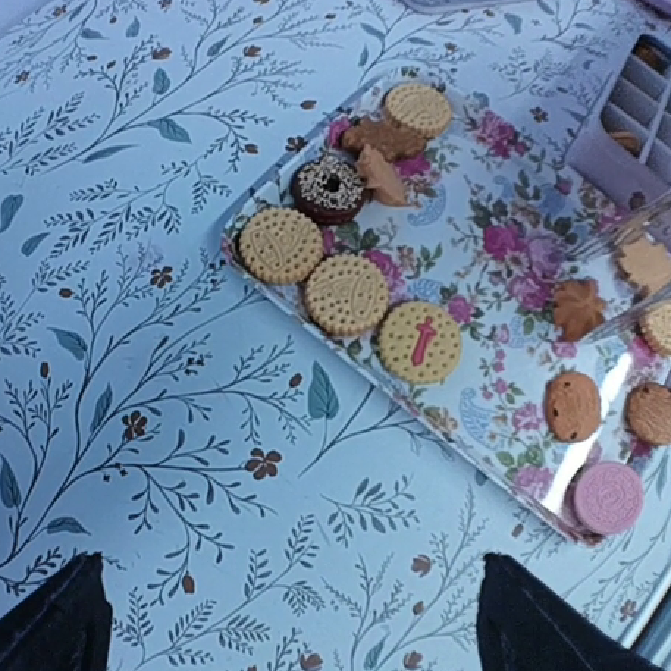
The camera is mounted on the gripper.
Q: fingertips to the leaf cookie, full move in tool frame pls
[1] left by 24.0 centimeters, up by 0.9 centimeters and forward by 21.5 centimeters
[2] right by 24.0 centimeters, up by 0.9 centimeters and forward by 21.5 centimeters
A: [2]
